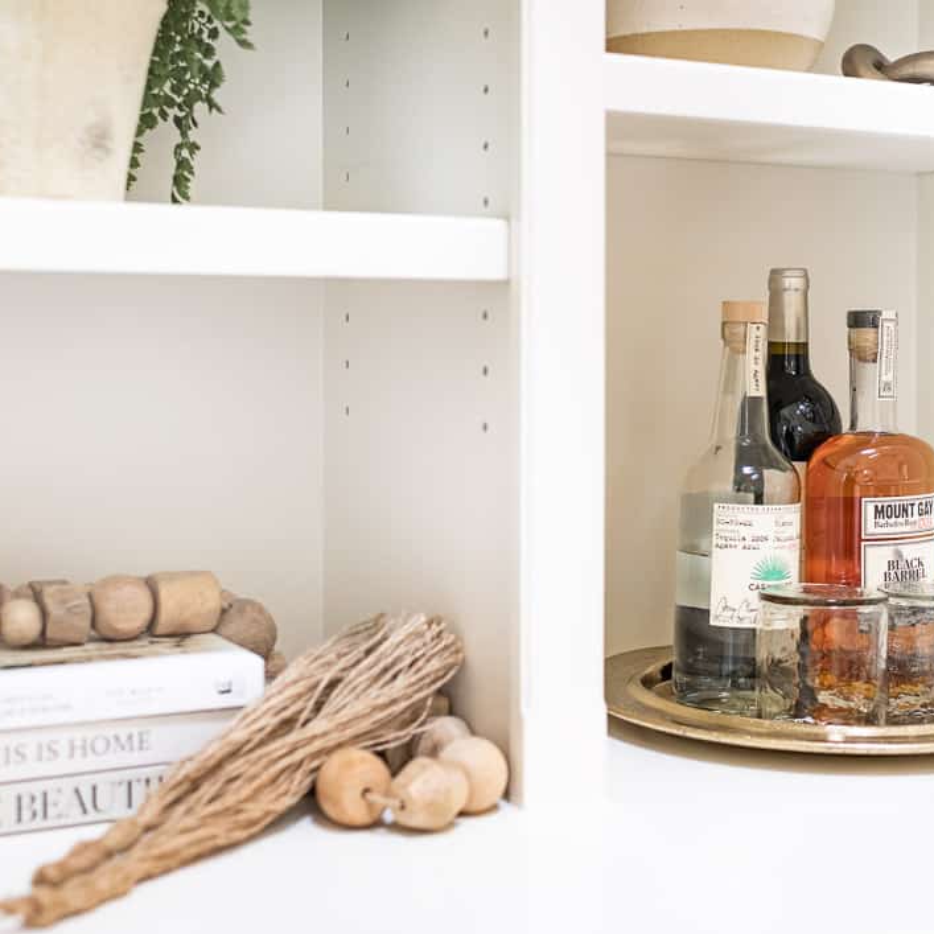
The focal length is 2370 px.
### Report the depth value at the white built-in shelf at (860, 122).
Roughly 1.62 m from the viewpoint.

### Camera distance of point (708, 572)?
Roughly 1.69 m from the viewpoint.

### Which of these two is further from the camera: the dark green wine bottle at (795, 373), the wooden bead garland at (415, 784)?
The farther one is the dark green wine bottle.

